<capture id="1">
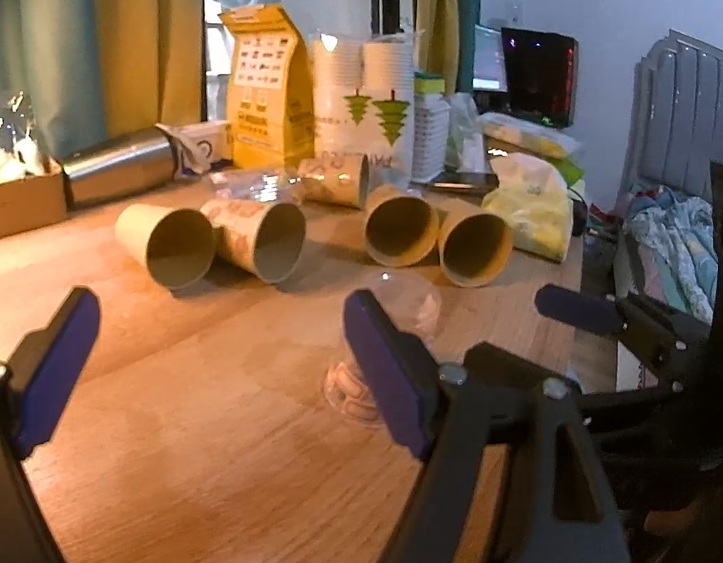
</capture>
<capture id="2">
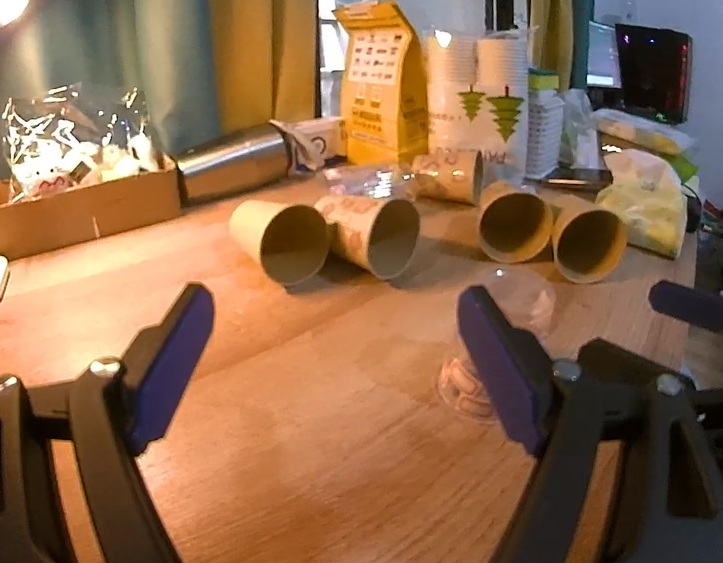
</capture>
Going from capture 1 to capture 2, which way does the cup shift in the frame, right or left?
Right
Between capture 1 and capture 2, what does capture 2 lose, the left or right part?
Right
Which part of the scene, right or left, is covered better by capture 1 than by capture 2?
Right
